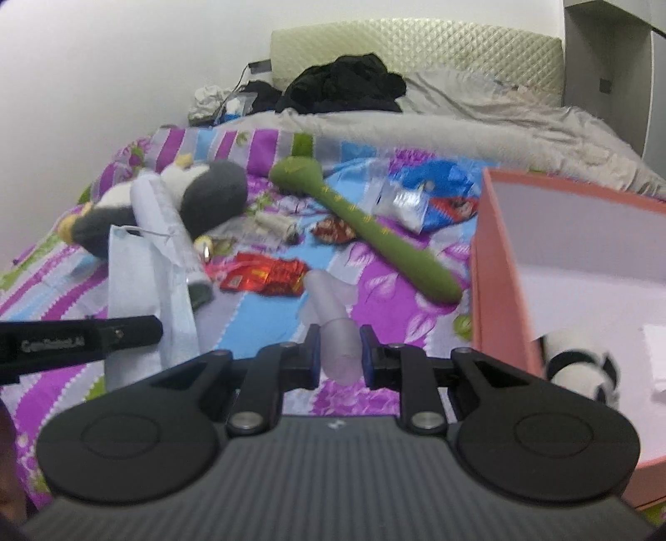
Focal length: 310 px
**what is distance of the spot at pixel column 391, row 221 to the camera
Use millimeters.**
445

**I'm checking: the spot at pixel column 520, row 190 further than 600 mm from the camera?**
No.

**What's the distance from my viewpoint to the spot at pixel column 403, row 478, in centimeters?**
4.4

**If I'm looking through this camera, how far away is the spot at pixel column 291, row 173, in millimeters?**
562

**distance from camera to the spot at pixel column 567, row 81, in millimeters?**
1298

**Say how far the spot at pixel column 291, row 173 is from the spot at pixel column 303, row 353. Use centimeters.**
50.1

